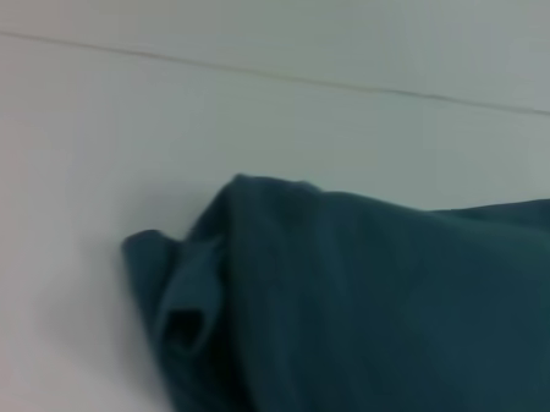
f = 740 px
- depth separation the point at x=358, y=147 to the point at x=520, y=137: 7.9 centimeters.
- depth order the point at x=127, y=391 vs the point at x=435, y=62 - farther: The point at x=435, y=62.
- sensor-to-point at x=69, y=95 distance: 30.8 centimeters.
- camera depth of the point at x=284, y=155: 33.9 centimeters.
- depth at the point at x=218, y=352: 24.0 centimeters.
